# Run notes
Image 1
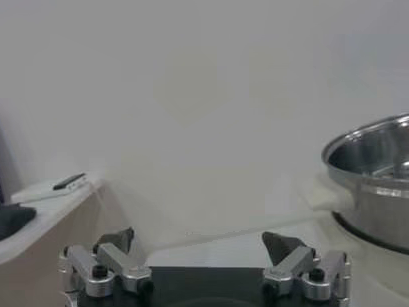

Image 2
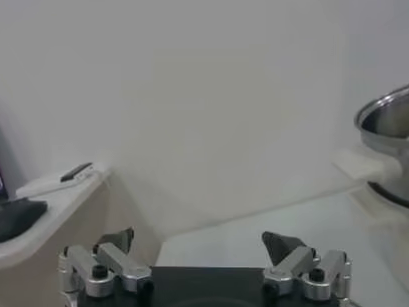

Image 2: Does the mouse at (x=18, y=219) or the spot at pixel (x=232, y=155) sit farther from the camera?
the spot at pixel (x=232, y=155)
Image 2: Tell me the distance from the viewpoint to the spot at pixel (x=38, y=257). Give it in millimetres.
818 mm
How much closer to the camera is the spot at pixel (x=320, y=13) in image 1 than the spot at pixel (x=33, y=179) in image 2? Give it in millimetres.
110 mm
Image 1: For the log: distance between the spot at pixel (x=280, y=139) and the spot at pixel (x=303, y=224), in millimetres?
189 mm
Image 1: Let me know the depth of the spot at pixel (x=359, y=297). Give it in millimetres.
440 mm
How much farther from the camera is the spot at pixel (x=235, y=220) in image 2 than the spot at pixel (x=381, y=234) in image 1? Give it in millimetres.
390 mm
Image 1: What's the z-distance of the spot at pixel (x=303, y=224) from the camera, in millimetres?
715 mm
